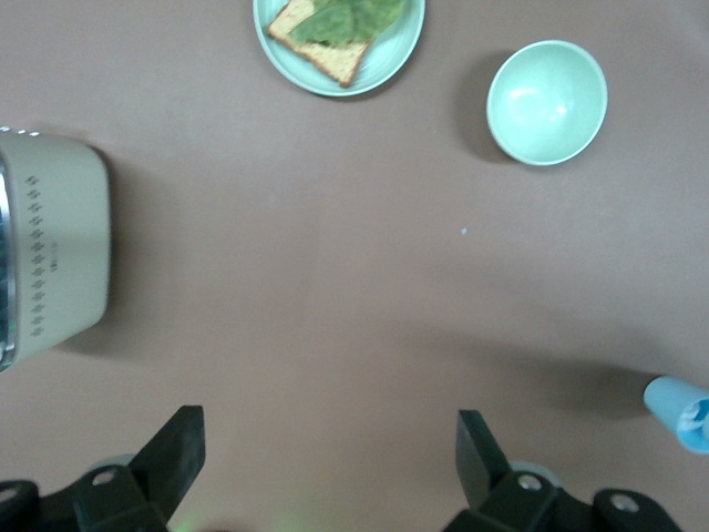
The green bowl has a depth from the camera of five hundred twenty-three millimetres.
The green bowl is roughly one hundred thirty-five millimetres across.
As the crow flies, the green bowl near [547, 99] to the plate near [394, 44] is one hundred ninety-nine millimetres.
